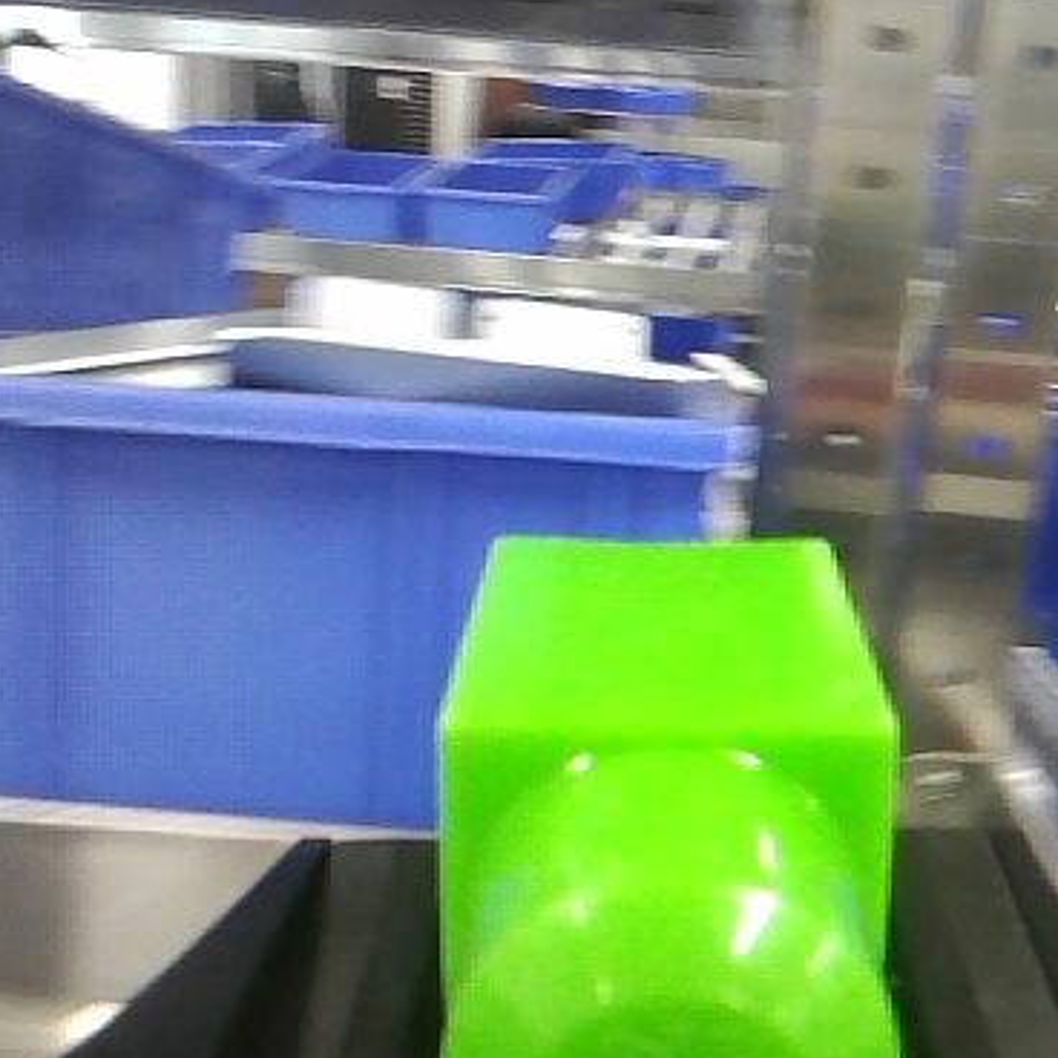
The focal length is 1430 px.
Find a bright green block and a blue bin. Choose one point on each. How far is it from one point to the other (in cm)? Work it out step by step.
Bright green block: pixel (668, 846), depth ≈ 8.4 cm
Blue bin: pixel (237, 587), depth ≈ 49.2 cm
Difference across the image ≈ 14.2 cm
Depth difference = 49.2 − 8.4 = 40.8 cm
Total distance = √(difference across the image² + depth difference²) = √(14.2² + 40.8²) = 43.2 cm
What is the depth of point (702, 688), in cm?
9.7
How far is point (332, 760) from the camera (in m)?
0.504
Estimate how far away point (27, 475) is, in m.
0.487
